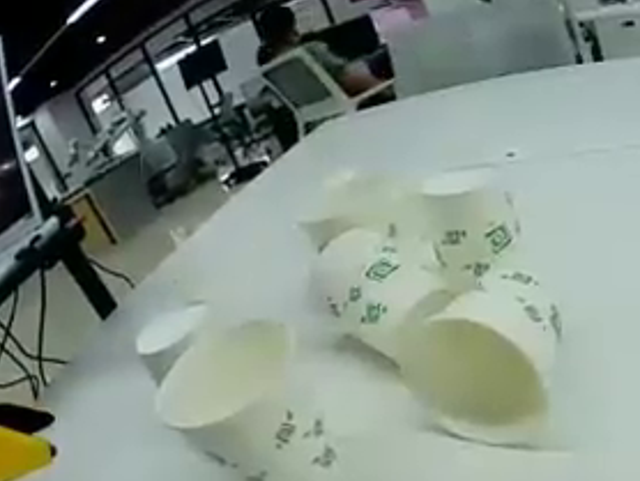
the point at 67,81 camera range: 5.30 metres.
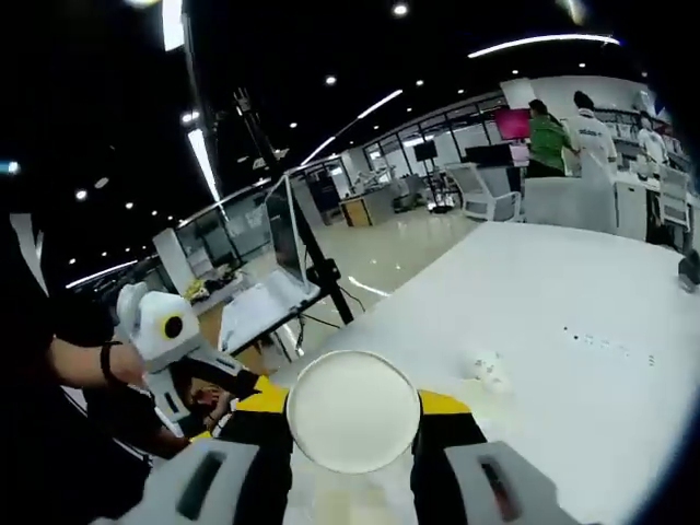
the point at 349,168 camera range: 5.11 metres.
